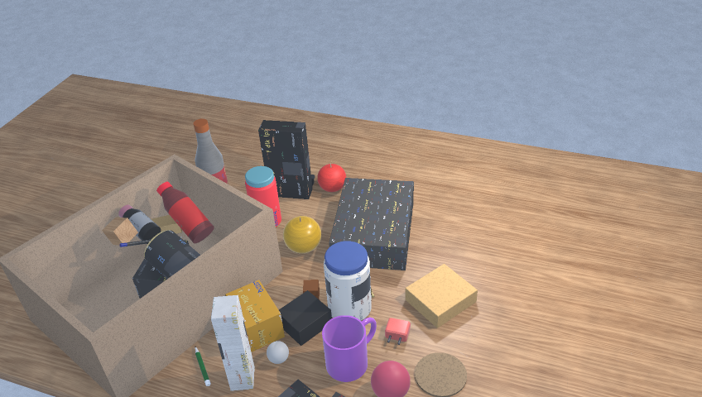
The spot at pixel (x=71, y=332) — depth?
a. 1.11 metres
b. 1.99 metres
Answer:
a. 1.11 metres
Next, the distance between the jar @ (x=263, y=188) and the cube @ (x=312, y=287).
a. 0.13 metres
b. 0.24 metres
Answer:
b. 0.24 metres
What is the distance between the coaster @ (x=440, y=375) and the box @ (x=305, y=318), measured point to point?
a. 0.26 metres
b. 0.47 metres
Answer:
a. 0.26 metres
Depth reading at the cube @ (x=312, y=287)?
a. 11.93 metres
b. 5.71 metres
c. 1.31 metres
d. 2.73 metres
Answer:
c. 1.31 metres
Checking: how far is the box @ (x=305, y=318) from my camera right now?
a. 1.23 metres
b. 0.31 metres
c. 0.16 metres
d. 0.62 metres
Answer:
a. 1.23 metres
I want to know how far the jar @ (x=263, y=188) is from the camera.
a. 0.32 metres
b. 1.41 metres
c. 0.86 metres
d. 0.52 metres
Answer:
b. 1.41 metres
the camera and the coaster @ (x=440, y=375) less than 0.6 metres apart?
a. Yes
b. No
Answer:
b. No
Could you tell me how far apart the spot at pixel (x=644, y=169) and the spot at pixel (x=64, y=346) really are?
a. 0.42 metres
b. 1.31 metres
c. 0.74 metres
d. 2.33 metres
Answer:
b. 1.31 metres
